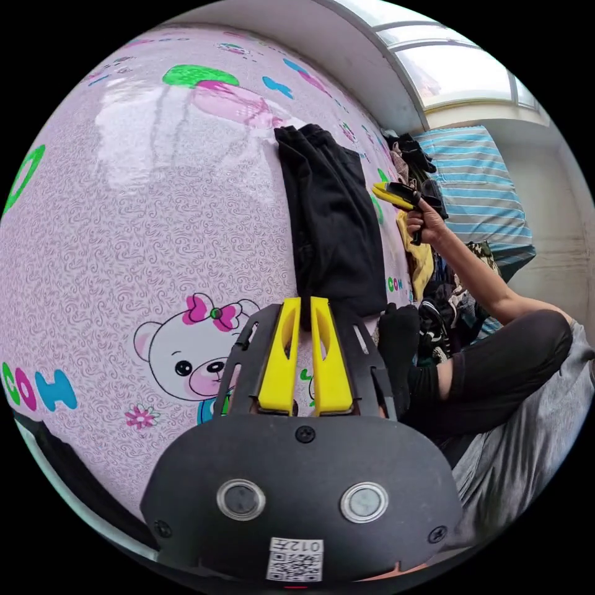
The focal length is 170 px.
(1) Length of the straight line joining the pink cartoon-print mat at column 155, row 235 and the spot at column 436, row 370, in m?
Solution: That's roughly 0.429 metres.
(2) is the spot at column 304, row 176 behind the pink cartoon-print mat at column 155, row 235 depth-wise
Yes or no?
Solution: yes
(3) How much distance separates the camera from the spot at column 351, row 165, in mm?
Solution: Roughly 272 millimetres.
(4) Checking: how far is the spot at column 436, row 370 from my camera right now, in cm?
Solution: Estimated at 25.0 centimetres.
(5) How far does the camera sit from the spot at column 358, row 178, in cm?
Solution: Its depth is about 28.2 centimetres.
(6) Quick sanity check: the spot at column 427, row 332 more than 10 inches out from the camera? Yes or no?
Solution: yes
